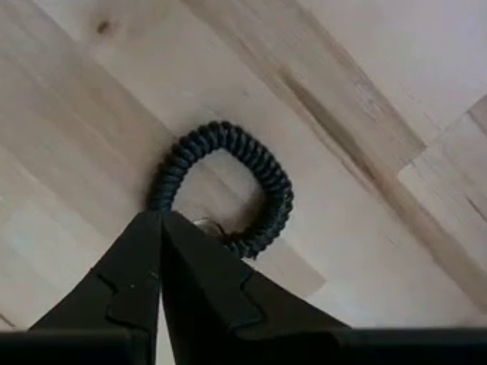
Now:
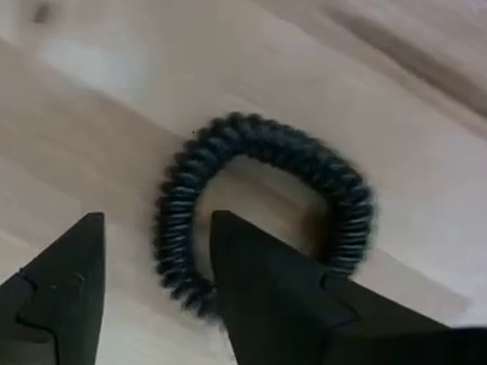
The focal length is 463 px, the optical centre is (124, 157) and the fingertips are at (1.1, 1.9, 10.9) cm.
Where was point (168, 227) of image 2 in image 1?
[156, 200]
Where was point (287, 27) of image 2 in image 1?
[257, 79]
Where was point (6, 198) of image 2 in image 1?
[39, 148]
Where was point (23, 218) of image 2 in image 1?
[48, 166]
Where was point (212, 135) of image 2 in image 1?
[200, 135]
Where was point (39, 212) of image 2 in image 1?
[61, 164]
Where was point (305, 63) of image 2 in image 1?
[265, 103]
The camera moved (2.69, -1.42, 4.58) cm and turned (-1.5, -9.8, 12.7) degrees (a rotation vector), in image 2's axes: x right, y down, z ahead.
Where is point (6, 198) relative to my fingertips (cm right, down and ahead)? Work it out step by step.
Match in image 1: (39, 148)
Lens distortion: small
Corrected for the turn = (39, 148) rotated by (1.5, 9.8, -12.7) degrees = (117, 146)
Shift in x = 117 - 6 = 111 px
Pixels from centre = 117 - 124 = -7 px
Depth = (focal length · move right - pixels from centre · move ahead) / shift = (463 · 2.69 - (-7) · 4.58) / 111 = (1245.47 - (-32.06)) / 111 = 1277.53 / 111 = 11.5 cm
Right of the camera = (x - centre x) · depth / focal length = (6 - 124) · 11.5 / 463 = -2.9 cm
Down from the camera = (y - centre y) · depth / focal length = (198 - 157) · 11.5 / 463 = 1.0 cm
Offset = (right, down, depth) - fingertips = (-2.9, 1.0, 11.5) - (1.1, 1.9, 10.9) = (-4.0, -0.9, 0.6) cm
Between the fingers? maybe
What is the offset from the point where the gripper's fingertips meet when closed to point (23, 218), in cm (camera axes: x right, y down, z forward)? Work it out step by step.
Match in image 1: (48, 166)
Lens distortion: small
Corrected for the turn = (48, 166) rotated by (1.5, 9.8, -12.7) degrees = (130, 161)
Shift in x = 130 - 23 = 107 px
Pixels from centre = 130 - 124 = 6 px
Depth = (focal length · move right - pixels from centre · move ahead) / shift = (463 · 2.69 - 6 · 4.58) / 107 = (1245.47 - 27.48) / 107 = 1217.99 / 107 = 11.4 cm
Right of the camera = (x - centre x) · depth / focal length = (23 - 124) · 11.4 / 463 = -2.5 cm
Down from the camera = (y - centre y) · depth / focal length = (218 - 157) · 11.4 / 463 = 1.5 cm
Offset = (right, down, depth) - fingertips = (-2.5, 1.5, 11.4) - (1.1, 1.9, 10.9) = (-3.6, -0.4, 0.5) cm
Between the fingers? maybe
